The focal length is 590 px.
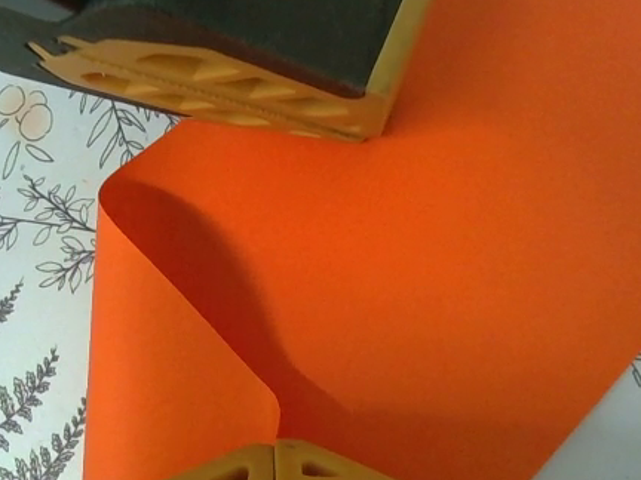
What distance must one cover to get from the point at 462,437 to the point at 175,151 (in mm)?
80

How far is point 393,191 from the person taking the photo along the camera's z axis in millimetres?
115

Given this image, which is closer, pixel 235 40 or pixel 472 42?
pixel 235 40

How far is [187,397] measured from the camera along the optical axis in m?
0.102

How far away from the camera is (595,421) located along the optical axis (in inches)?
4.00

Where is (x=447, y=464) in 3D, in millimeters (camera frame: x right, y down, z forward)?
(22, 39, 101)

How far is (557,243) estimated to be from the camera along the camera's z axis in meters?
0.108

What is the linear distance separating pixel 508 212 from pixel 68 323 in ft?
0.300

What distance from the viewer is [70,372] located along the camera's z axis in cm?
11.7

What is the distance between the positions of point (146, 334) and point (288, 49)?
61mm

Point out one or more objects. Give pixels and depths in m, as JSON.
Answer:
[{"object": "sheet", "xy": [508, 248], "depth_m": 0.109}]

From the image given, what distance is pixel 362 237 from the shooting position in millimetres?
114

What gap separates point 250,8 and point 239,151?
0.194ft

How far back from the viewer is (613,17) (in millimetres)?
119

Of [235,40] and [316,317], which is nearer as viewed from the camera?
[235,40]

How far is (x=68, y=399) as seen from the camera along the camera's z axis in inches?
4.55

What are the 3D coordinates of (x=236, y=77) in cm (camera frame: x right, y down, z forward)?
(-1.1, -2.2, 7.8)
